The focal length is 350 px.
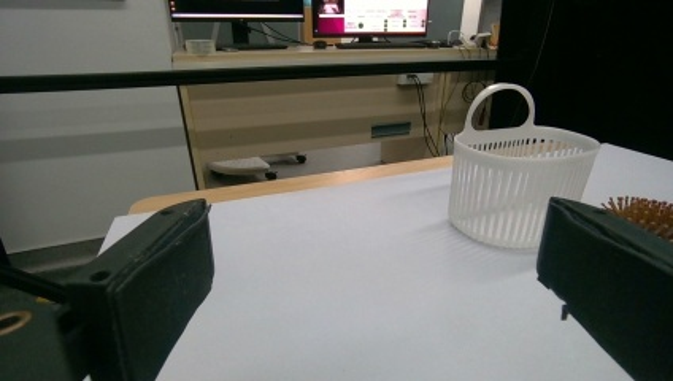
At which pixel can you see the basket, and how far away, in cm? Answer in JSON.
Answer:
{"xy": [519, 186], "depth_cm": 29.6}

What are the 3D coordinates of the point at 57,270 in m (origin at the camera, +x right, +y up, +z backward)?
(-1.081, -0.309, -1.322)

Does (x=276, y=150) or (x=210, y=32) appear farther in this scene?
(x=210, y=32)

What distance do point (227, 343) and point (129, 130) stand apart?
126.5 cm

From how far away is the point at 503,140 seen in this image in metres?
0.37

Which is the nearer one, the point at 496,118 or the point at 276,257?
the point at 276,257

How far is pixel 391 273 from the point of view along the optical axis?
29.7 cm

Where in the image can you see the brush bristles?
(643, 215)

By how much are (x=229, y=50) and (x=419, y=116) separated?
0.91 metres

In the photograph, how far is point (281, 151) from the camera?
1.53m

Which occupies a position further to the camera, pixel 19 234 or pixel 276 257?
pixel 19 234

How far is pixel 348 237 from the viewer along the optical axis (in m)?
0.35

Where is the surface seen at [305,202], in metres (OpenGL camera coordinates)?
(-0.039, -0.014, -0.426)

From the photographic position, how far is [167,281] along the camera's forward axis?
0.07 meters

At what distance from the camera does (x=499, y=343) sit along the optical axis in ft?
0.75

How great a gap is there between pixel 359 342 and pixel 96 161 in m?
1.37

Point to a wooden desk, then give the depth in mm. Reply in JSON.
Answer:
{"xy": [316, 103], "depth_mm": 1478}

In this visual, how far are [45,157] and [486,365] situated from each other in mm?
1502

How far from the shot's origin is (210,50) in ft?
4.18

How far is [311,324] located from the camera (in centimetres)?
24.4
